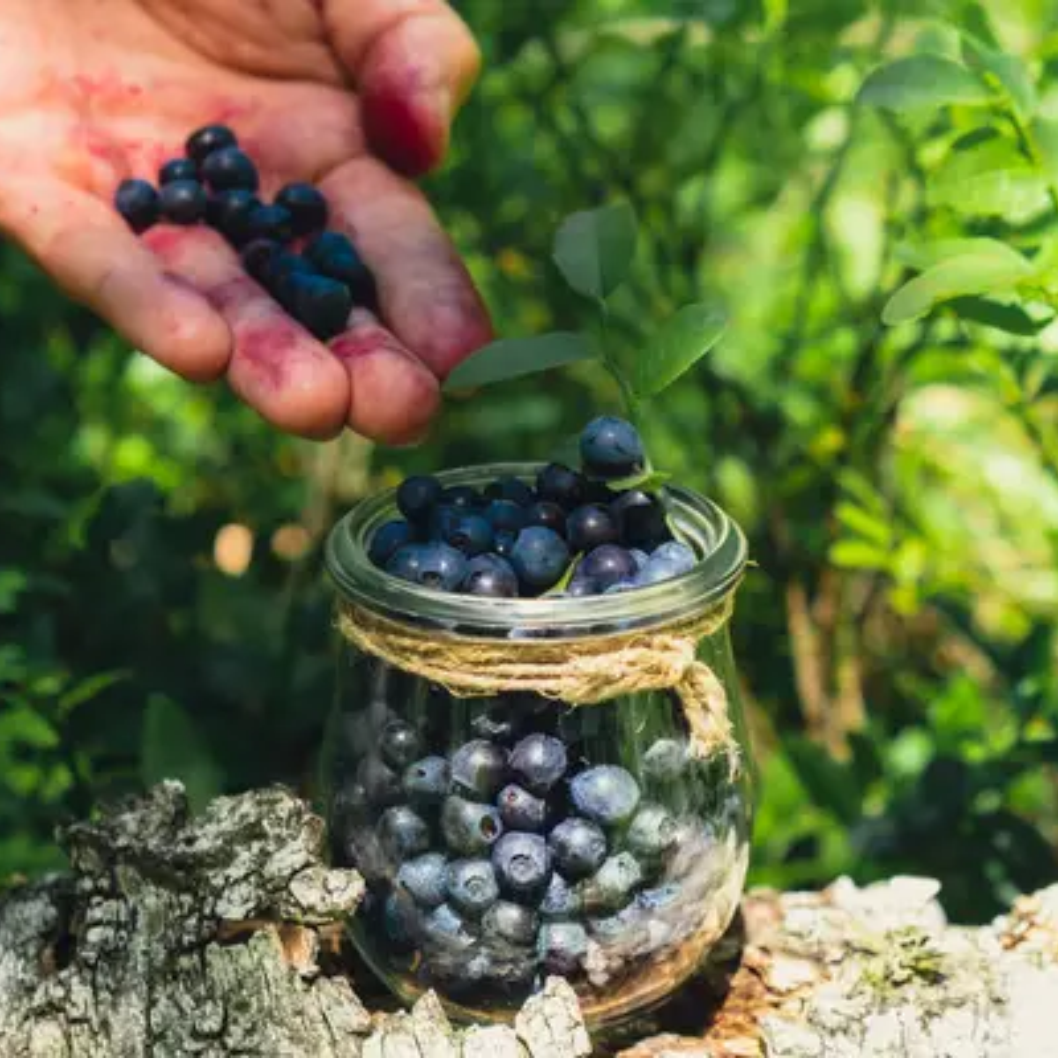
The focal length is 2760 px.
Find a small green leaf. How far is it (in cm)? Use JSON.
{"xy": [519, 358], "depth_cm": 43.1}
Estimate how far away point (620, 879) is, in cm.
41.0
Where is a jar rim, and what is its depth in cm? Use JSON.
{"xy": [538, 612], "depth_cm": 39.8}
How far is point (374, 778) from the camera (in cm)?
41.8
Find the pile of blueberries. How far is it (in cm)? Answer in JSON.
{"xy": [527, 842], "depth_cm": 40.2}
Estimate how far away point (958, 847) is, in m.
0.550
